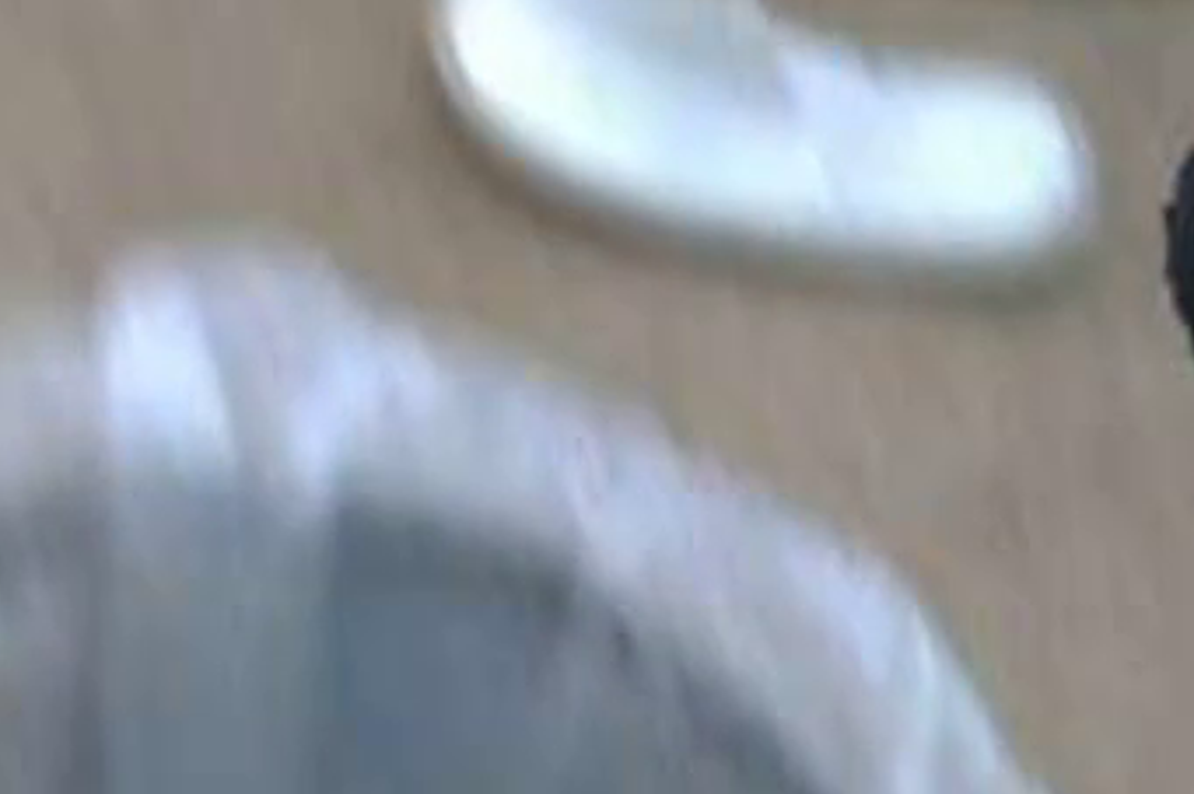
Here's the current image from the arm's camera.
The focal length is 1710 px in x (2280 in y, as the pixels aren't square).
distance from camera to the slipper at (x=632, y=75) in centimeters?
The distance between the camera and the slipper at (x=632, y=75) comes out to 66.3 centimetres.
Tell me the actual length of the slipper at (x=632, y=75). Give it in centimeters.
The object referred to as the slipper at (x=632, y=75) is roughly 25.7 centimetres long.
